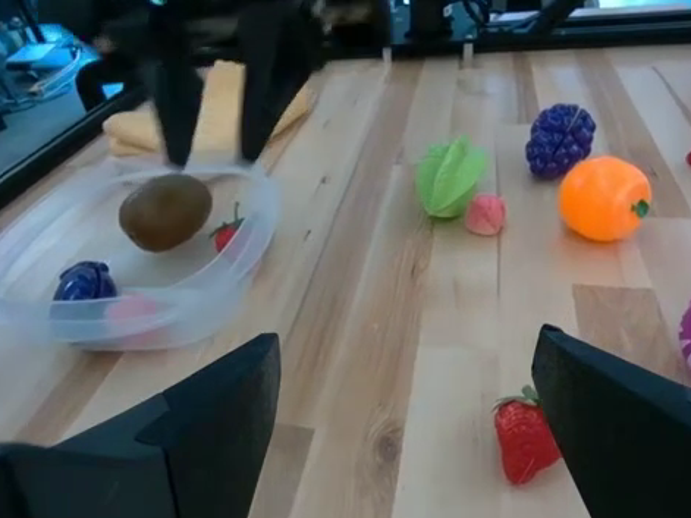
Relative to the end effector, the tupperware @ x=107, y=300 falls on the left.
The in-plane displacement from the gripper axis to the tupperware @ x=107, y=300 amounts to 5.6 in left and 1.8 in down.
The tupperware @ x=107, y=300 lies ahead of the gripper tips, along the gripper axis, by 5.2 in.
